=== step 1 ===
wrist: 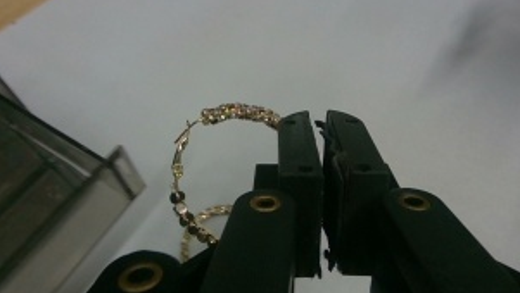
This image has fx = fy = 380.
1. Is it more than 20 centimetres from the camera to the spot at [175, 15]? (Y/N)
Y
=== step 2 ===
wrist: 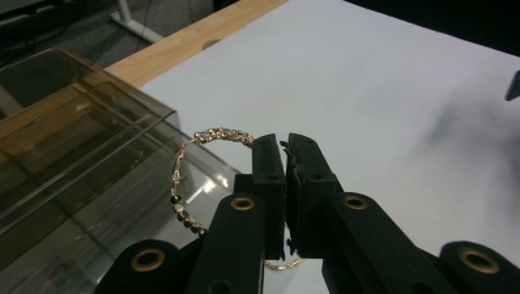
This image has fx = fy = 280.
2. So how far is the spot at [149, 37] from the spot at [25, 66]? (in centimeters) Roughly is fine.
152 centimetres
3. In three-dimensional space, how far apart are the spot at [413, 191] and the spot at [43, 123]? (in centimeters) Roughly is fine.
34 centimetres
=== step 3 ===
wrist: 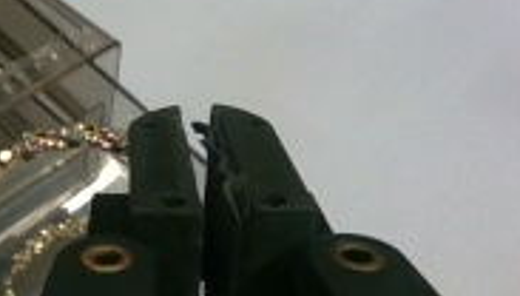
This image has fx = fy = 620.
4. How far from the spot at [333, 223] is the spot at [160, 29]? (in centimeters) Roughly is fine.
14 centimetres
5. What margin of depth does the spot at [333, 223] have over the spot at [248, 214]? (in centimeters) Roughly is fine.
20 centimetres
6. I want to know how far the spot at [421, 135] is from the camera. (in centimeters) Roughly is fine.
32 centimetres
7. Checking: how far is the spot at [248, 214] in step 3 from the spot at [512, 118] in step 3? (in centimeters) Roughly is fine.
30 centimetres
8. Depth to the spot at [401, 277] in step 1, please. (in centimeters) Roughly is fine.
6 centimetres
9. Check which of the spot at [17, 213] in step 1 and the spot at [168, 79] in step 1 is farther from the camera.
the spot at [168, 79] in step 1
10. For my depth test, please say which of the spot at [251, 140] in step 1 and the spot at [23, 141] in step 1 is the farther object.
the spot at [251, 140] in step 1
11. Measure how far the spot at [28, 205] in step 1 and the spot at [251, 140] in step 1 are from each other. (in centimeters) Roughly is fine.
12 centimetres
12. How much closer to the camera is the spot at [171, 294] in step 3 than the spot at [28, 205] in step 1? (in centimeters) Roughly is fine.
12 centimetres
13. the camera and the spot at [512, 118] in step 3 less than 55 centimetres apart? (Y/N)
Y
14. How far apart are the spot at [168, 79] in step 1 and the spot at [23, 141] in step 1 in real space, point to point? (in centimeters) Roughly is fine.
11 centimetres
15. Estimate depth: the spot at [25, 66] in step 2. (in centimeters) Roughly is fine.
22 centimetres
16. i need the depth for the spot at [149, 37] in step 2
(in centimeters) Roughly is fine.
157 centimetres
